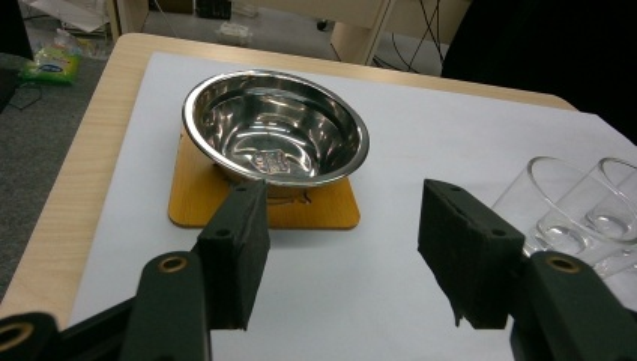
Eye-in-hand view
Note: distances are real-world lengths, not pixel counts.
Checking: how far is point (123, 53) from point (520, 178)?
42.3 centimeters

Judging from the image, how far is point (371, 68) from point (484, 103)?
17.9 centimeters

Let me know the depth of point (371, 68).
52.4 centimeters

What's the camera depth reading for point (42, 146)?
103.2 centimeters

